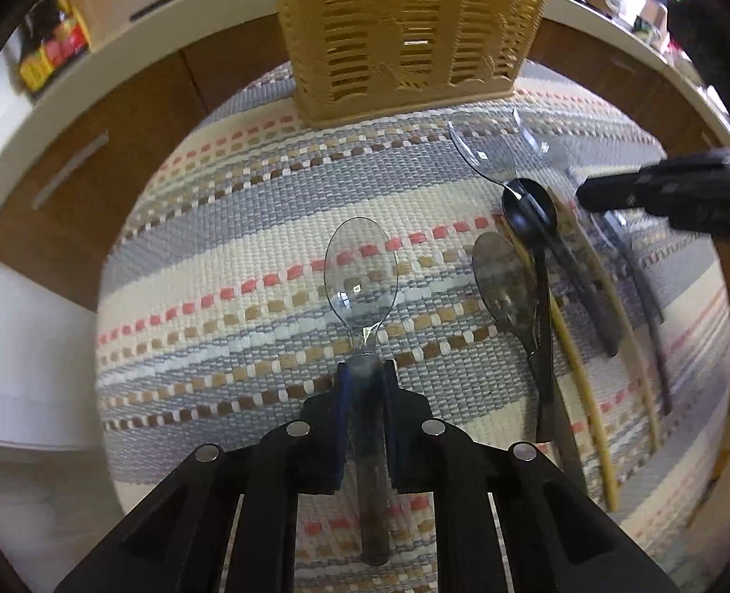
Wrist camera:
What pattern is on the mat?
Woven stripes

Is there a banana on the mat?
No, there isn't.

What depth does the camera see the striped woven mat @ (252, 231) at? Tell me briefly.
Close to 15.5 cm.

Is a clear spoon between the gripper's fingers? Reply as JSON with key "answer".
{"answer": "yes"}

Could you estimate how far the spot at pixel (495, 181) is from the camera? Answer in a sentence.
The depth is 16.1 cm.

